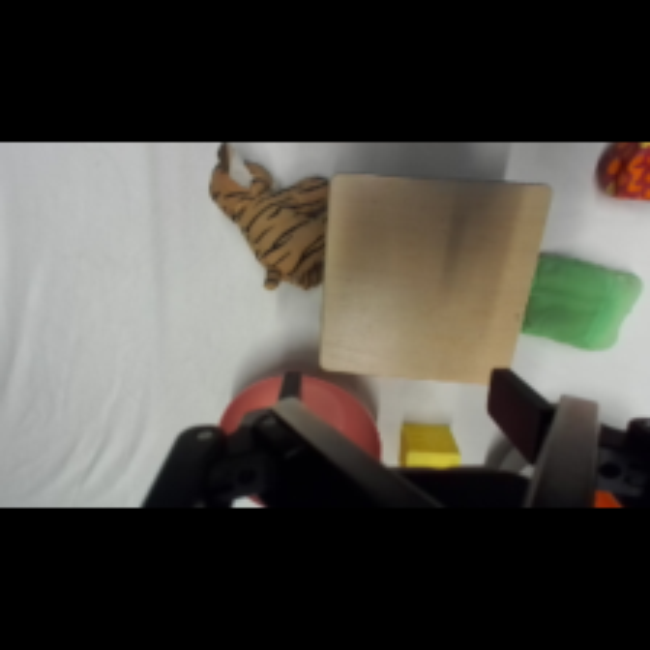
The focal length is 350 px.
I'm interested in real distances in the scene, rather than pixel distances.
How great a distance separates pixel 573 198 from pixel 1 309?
2.046 ft

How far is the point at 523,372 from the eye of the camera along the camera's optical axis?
386mm

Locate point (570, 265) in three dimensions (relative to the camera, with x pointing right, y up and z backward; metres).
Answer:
(0.227, 0.060, -0.326)

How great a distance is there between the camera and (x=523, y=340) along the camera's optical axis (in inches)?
14.77

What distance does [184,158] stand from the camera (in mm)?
344

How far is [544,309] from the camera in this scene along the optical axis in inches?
13.32

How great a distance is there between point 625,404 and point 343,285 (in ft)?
1.181

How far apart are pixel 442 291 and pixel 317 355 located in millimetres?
177

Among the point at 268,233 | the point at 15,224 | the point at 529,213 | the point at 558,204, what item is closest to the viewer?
the point at 529,213

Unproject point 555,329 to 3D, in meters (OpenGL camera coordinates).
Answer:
(0.220, 0.000, -0.337)

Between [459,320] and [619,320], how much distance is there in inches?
6.99

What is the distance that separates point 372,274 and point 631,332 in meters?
0.302

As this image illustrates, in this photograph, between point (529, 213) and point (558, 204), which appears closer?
point (529, 213)

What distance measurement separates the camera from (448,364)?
0.909 ft

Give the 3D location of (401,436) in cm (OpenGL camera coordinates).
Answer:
(8.9, -12.6, -41.2)

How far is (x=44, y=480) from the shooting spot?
0.484 m

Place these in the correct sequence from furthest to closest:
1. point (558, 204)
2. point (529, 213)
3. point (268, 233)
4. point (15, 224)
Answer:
1. point (15, 224)
2. point (558, 204)
3. point (268, 233)
4. point (529, 213)

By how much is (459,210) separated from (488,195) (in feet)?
0.068

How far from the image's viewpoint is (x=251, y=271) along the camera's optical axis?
0.374 metres

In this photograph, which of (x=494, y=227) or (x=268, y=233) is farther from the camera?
(x=268, y=233)

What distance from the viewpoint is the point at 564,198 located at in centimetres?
33.1

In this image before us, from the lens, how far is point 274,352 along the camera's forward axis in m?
0.401

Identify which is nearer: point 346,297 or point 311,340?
point 346,297
